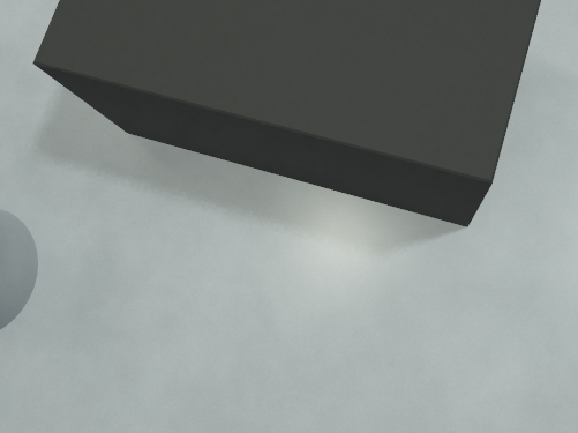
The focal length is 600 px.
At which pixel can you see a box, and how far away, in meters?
(301, 34), 0.228 meters

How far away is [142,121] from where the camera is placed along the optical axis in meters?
0.289

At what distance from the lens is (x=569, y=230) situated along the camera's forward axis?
27.7 cm

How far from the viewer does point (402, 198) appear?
27.0 centimetres

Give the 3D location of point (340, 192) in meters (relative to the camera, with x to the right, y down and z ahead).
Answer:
(0.026, -0.012, 0.301)

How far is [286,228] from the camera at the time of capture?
30.4 cm

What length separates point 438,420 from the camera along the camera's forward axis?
0.893ft

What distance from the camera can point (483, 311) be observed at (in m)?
0.278

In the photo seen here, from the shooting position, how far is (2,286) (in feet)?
0.983

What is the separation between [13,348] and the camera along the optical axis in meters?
0.318

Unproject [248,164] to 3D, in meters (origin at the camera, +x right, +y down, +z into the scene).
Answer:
(-0.020, -0.026, 0.307)
